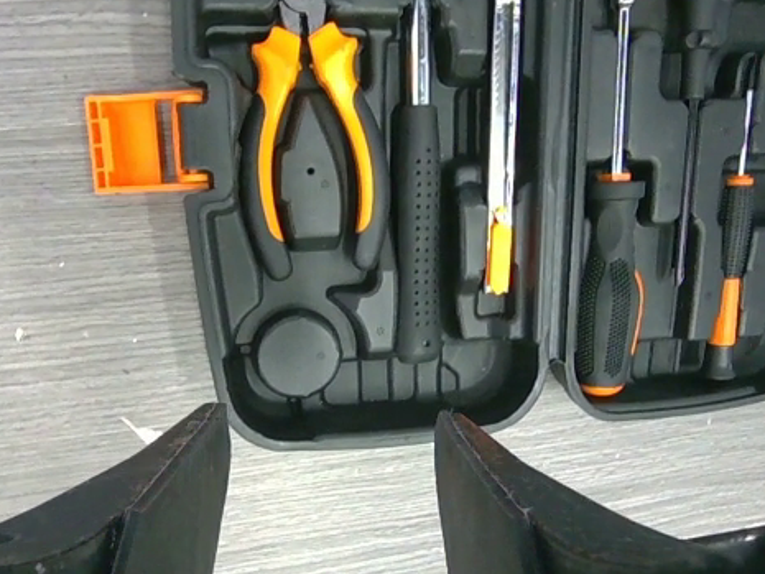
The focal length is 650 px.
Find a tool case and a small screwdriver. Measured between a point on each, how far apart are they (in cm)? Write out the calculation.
Tool case: pixel (311, 375), depth ~ 27.5 cm
Small screwdriver: pixel (736, 216), depth ~ 28.7 cm
Offset in the image plane ~ 20.3 cm
Depth offset = 28.7 - 27.5 = 1.2 cm
Distance = sqrt(offset in the image plane**2 + depth offset**2) = sqrt(20.3**2 + 1.2**2) = 20.3 cm
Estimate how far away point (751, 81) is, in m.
0.278
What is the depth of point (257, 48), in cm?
23.4
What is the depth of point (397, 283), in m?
0.272
